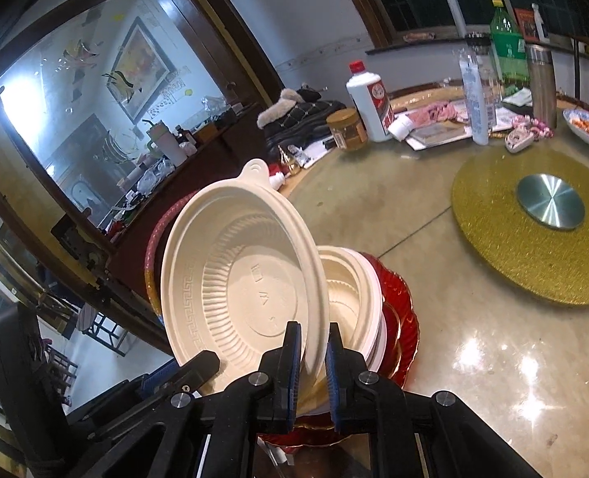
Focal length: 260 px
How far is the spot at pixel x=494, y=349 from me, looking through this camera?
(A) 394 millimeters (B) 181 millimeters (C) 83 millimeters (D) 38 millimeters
(B) 181 millimeters
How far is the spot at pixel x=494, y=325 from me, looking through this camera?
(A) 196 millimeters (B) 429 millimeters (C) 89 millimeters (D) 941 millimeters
(A) 196 millimeters
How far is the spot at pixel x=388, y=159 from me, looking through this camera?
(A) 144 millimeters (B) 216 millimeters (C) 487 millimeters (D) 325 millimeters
(C) 487 millimeters
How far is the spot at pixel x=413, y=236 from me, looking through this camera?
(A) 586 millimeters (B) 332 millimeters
(B) 332 millimeters
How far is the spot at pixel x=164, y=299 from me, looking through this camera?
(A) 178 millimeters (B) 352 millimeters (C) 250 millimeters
(A) 178 millimeters
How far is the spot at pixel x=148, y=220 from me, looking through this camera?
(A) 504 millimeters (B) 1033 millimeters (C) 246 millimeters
(B) 1033 millimeters
